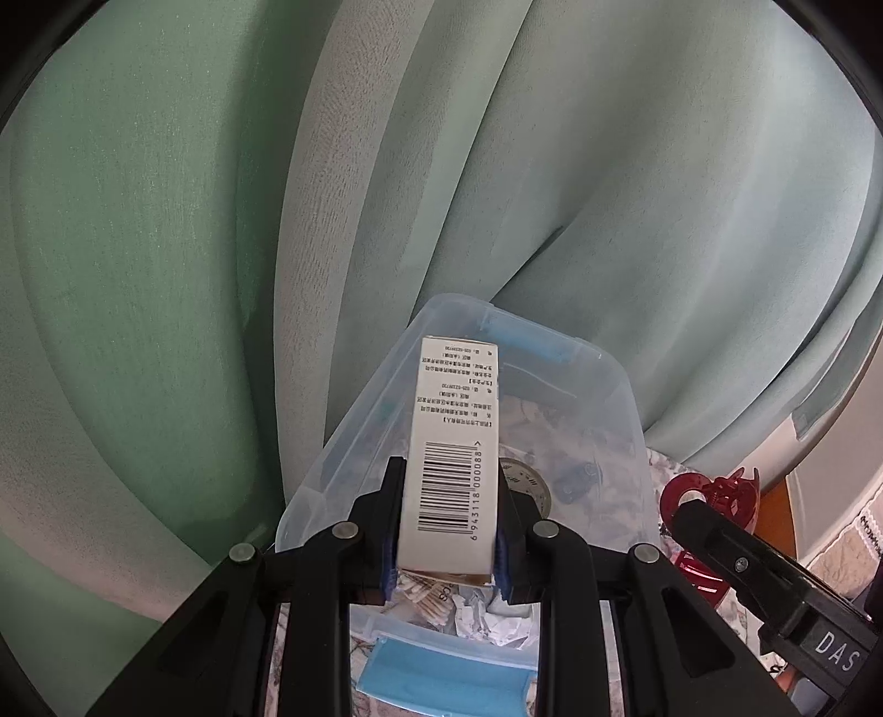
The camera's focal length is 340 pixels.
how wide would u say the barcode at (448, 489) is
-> 1.3 centimeters
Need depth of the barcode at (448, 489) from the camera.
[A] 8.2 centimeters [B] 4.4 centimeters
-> [A]
